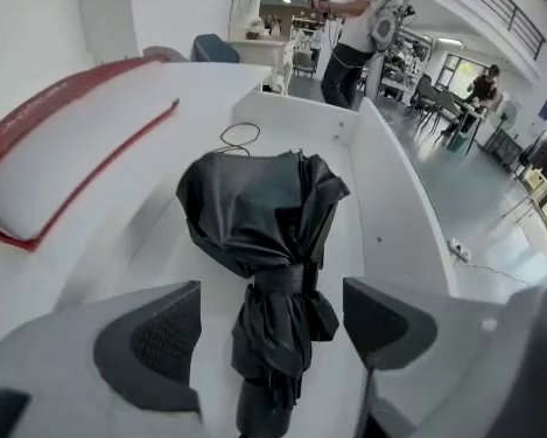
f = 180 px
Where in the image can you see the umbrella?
[266, 250]
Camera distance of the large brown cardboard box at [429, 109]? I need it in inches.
The camera can't see the large brown cardboard box from here.
